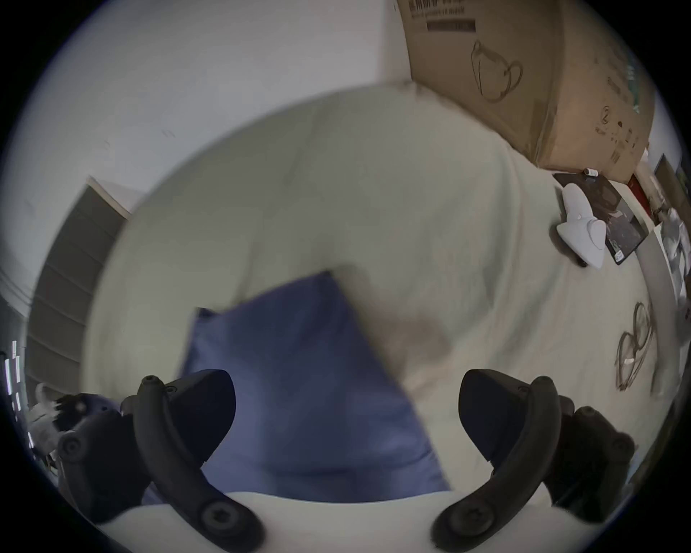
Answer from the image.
What's the depth to pixel x=495, y=219 in millimetres? Answer in JSON.
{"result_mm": 154}
Roughly how far is pixel x=400, y=405 from pixel x=330, y=443 in the actual scene in millimetres? Answer in JSON.
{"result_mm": 54}
Which has the larger depth value, pixel x=330, y=443 or pixel x=435, y=142? Answer in JSON.
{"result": "pixel x=435, y=142"}
